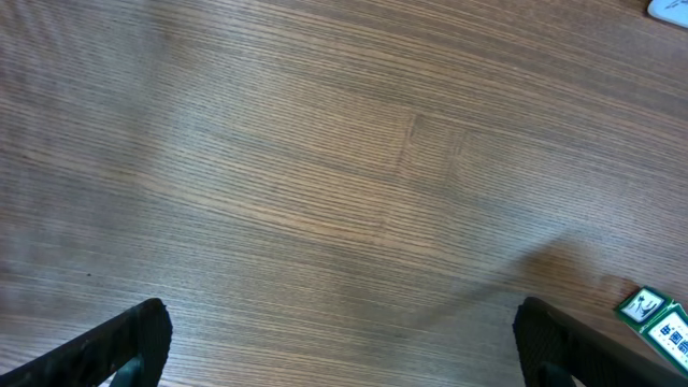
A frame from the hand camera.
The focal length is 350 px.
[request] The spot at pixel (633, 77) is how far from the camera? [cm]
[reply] Approx. 24.9 centimeters.
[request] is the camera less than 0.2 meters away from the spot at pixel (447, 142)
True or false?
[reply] False.
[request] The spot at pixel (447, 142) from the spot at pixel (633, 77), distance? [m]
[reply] Approx. 0.146 meters.
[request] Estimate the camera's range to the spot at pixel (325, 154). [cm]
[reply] Approx. 23.3 centimeters.
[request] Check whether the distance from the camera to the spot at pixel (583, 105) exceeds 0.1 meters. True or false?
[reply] True.
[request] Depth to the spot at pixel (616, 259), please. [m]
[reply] Approx. 0.264 meters.
